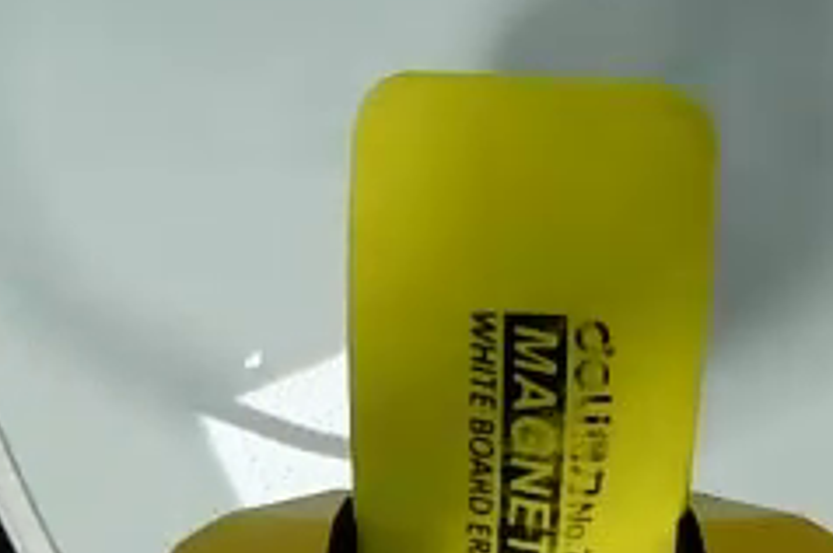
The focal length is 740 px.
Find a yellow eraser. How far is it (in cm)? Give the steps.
Location: (533, 211)
Endpoints: (351, 412), (694, 423)
Size in the image = √((694 − 351)² + (423 − 412)²) = 343 px
Actual size ≈ 4.3 cm
Distance = focal length × actual size / size in the image = 740 × 4.3 / 343 = 9.3 cm
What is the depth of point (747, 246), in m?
0.175
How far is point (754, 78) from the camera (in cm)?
17.5
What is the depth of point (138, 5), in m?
0.173
